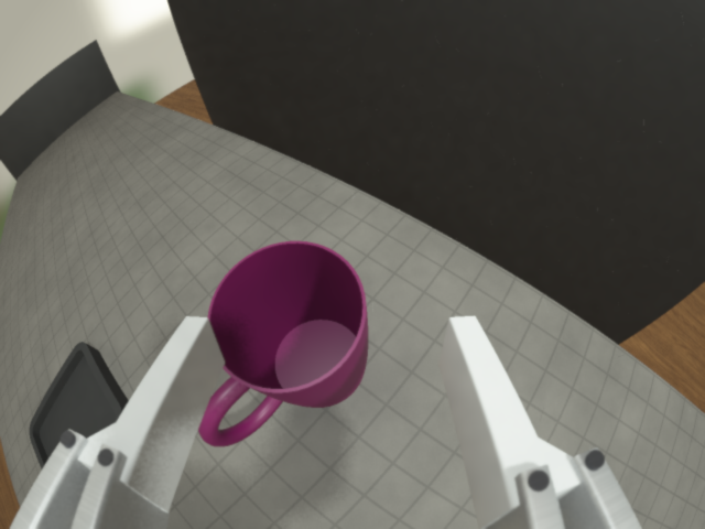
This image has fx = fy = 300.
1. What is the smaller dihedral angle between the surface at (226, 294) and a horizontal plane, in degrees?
About 90°.
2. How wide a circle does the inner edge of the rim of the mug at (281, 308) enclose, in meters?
About 0.068 metres.
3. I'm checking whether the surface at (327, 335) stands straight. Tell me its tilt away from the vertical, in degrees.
About 90°.
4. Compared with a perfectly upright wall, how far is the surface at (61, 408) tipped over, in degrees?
About 90°.
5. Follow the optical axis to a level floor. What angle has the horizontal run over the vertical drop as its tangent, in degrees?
About 34°.
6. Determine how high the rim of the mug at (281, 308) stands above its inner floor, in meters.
About 0.083 metres.
